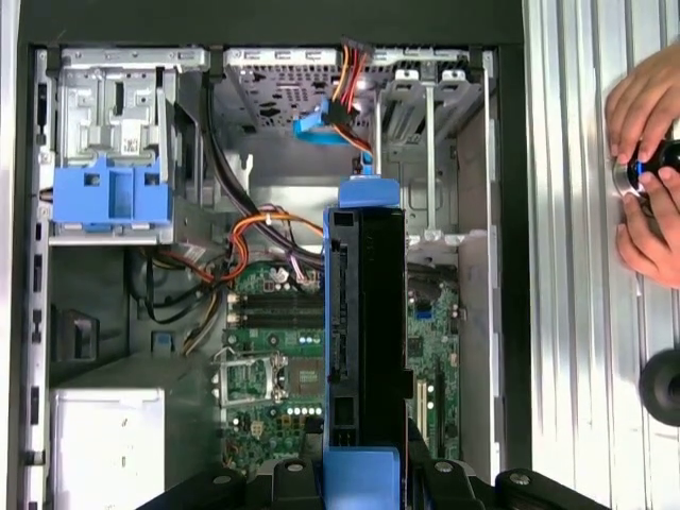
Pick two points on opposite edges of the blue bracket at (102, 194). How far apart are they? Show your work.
Physical span: about 8.3 cm
Opposite edges: (53, 194), (171, 194)
Span in pixels = 171 - 53 = 118 px
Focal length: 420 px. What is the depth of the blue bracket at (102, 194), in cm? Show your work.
Distance = focal length * physical span / span in pixels = 420 * 8.3 / 118 = 29.5 cm
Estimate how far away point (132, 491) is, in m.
0.296
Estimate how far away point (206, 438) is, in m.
0.395
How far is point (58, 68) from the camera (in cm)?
29.7
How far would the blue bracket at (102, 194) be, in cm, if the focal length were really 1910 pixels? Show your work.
Distance = focal length * physical span / span in pixels = 1910 * 8.3 / 118 = 134.3 cm
